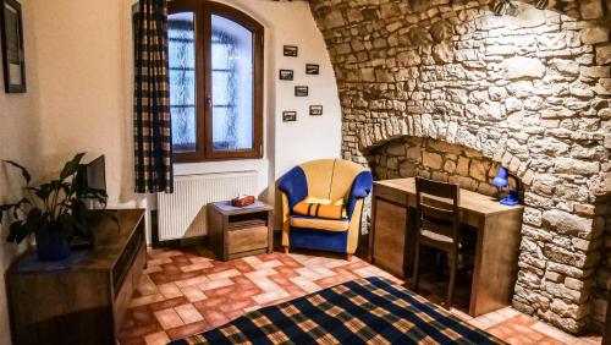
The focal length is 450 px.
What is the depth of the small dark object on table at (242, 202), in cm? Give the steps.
Opposite edges: (230, 203), (255, 199)
Actual size ~ 25.3 cm
Apparent size = sqrt((255 - 230)**2 + (203 - 199)**2) = 25 px
Distance from the camera = focal length * actual size / apparent size = 450 * 25.3 / 25 = 455.4 cm
